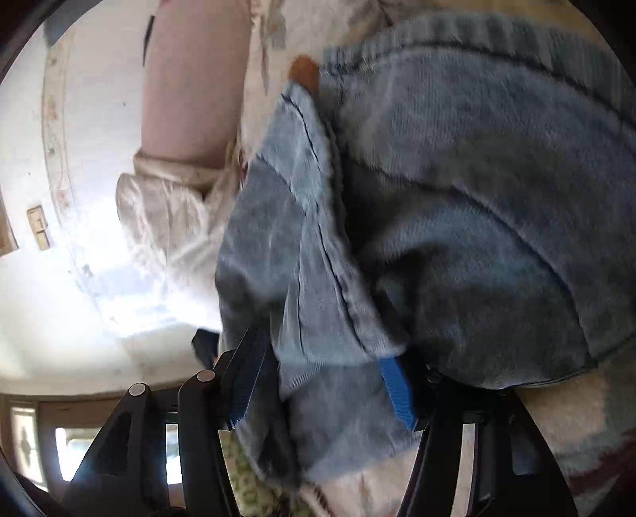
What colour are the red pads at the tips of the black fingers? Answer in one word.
Blue
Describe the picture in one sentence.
A black gripper reaches toward a crumpled grey denim garment lying on patterned fabric in a room with pale walls.
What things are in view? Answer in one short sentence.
There is a grey denim garment, patterned fabric, a pink cushion-like object, a pale wall and a black gripper.
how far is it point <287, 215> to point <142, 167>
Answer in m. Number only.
0.420
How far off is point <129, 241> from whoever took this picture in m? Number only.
0.433
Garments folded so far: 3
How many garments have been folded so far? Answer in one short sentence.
3 garments have been folded so far.
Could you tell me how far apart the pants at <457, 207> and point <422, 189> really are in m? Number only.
0.016
